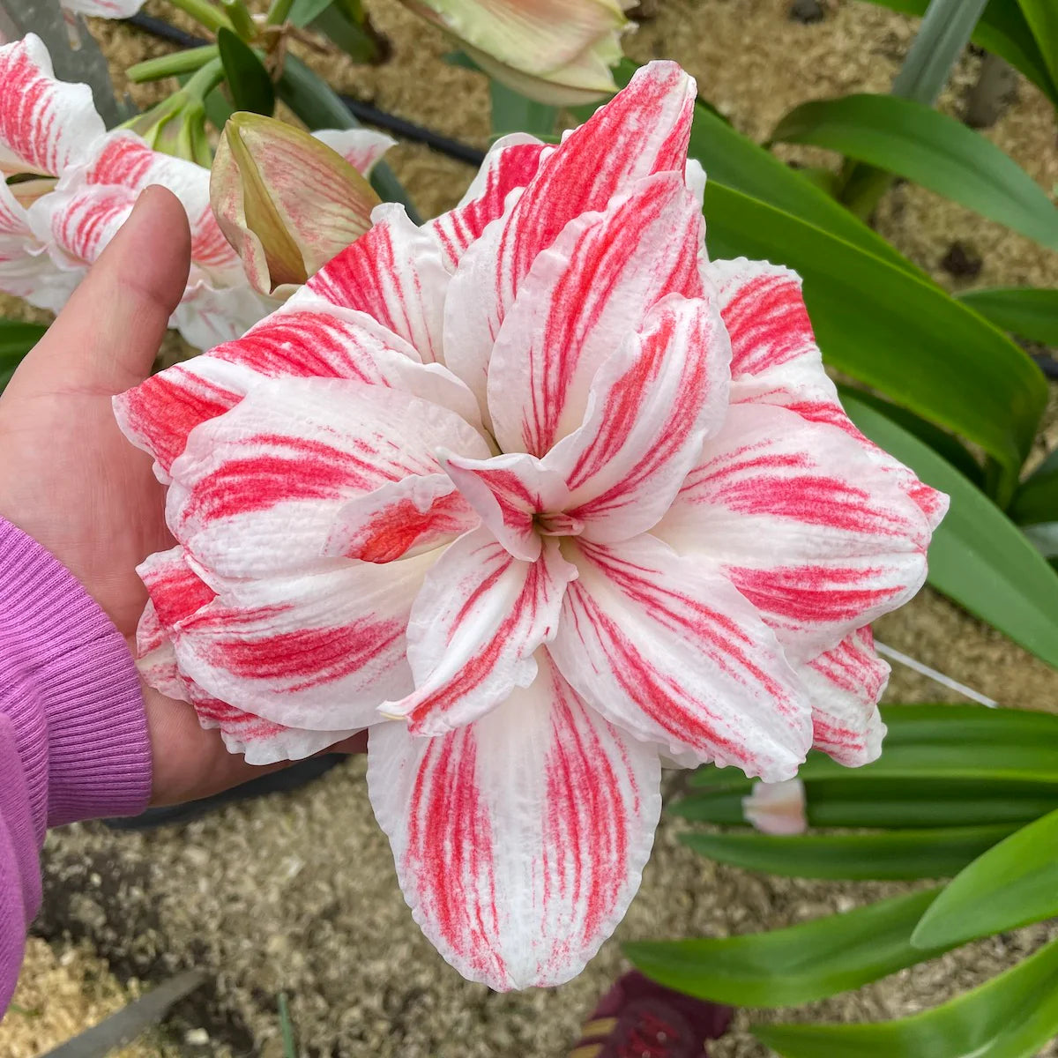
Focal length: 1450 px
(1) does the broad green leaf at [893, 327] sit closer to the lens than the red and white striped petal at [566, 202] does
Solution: No
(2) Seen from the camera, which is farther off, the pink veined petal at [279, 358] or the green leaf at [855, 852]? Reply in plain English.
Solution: The green leaf.
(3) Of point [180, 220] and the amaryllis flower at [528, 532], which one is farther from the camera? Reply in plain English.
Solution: point [180, 220]
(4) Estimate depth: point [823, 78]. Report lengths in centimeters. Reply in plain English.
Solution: Around 77.9 centimeters.
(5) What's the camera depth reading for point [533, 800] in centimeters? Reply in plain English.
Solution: It's about 33.0 centimeters away.
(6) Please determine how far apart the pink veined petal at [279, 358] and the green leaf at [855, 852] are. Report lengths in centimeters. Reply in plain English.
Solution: approx 33.3 centimeters
